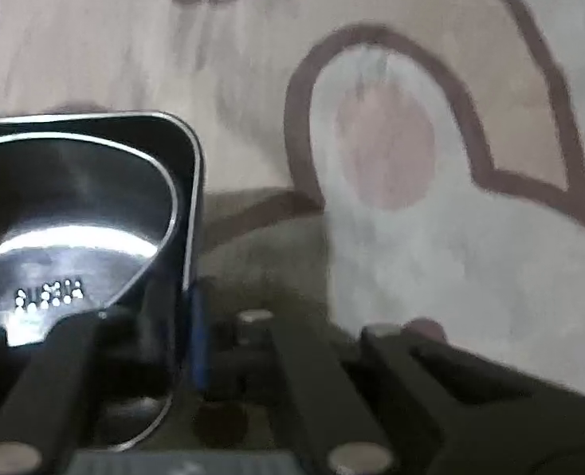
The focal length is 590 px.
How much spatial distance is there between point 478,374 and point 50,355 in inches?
2.41

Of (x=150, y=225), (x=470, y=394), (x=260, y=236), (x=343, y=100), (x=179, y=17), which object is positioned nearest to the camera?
(x=470, y=394)

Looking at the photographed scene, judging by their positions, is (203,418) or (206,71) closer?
(203,418)

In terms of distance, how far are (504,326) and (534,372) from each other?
0.072 feet

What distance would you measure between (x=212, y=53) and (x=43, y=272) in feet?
0.472

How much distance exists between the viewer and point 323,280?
229 millimetres

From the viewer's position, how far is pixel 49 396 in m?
0.069

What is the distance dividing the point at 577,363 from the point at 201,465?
19.6cm

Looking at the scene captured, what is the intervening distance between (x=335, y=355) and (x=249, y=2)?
0.242m

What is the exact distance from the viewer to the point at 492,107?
254 millimetres

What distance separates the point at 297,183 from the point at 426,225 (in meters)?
0.056

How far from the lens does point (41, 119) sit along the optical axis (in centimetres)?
17.3

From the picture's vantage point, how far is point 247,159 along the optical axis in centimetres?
25.0

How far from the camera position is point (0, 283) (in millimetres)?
179

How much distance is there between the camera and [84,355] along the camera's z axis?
0.083 meters

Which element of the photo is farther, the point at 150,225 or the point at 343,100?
the point at 343,100

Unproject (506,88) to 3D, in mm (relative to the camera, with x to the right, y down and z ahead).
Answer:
(101, -65, 258)

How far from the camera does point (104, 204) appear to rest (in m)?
0.182

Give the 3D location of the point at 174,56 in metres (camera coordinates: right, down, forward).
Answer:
(-0.056, -0.088, 0.275)

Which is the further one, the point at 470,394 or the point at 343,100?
the point at 343,100

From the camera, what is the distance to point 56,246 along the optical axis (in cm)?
18.4

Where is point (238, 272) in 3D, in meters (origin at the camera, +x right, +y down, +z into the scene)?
(-0.021, 0.014, 0.231)

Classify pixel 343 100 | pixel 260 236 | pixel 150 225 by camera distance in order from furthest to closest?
pixel 343 100, pixel 260 236, pixel 150 225
